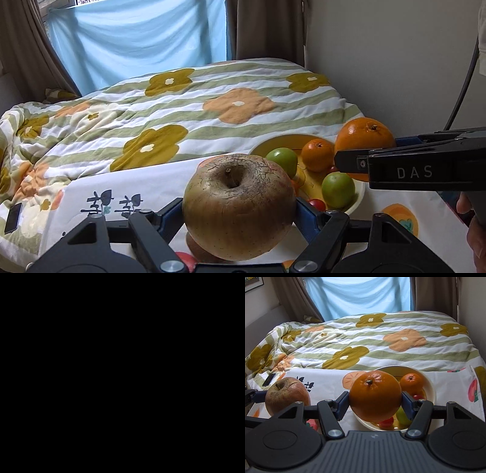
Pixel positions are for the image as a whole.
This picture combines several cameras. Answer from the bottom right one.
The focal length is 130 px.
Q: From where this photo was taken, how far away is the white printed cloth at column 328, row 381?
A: ~443 mm
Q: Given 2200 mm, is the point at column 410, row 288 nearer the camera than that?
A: Yep
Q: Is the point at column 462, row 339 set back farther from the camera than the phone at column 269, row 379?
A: Nope
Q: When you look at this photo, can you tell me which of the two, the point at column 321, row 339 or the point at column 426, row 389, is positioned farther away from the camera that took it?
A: The point at column 321, row 339
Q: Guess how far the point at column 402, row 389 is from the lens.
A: ~314 mm
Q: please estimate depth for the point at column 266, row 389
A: ~773 mm
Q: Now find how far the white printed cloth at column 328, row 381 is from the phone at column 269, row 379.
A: ~753 mm
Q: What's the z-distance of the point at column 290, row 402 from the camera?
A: ~146 mm
